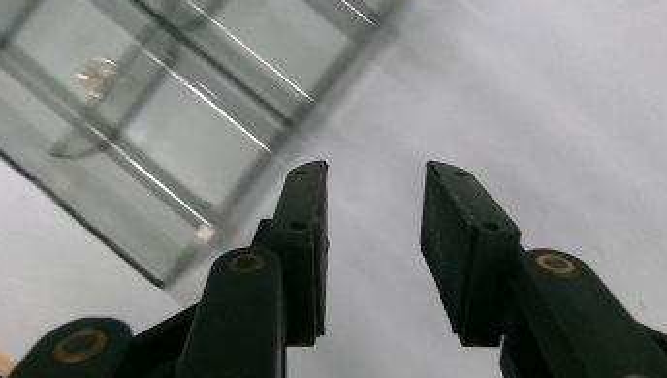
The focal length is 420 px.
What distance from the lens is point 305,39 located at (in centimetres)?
16.1

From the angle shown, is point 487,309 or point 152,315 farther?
point 152,315

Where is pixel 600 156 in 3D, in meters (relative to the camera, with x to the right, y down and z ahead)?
(0.102, -0.013, 0.159)

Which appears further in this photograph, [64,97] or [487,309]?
[64,97]

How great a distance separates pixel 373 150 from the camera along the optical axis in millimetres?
163

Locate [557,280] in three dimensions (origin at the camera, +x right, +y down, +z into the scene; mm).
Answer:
(34, 14, 64)

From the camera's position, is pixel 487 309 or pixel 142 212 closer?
pixel 487 309

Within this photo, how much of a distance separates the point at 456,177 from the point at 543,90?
0.09 meters

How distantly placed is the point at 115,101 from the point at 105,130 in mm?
12

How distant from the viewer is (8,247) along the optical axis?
171 mm

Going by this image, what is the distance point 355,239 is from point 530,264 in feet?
0.33

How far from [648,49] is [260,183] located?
0.16m

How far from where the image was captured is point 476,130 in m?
0.16

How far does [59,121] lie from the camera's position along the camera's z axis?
16.7cm

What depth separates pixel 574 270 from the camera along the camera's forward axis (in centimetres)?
6.6

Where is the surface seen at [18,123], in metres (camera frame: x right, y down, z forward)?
(-0.125, -0.026, 0.168)

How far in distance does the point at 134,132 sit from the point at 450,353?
15.1cm

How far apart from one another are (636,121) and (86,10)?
8.55 inches

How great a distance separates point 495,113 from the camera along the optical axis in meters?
0.16

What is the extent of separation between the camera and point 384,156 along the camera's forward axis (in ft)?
0.53

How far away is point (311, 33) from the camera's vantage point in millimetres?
161
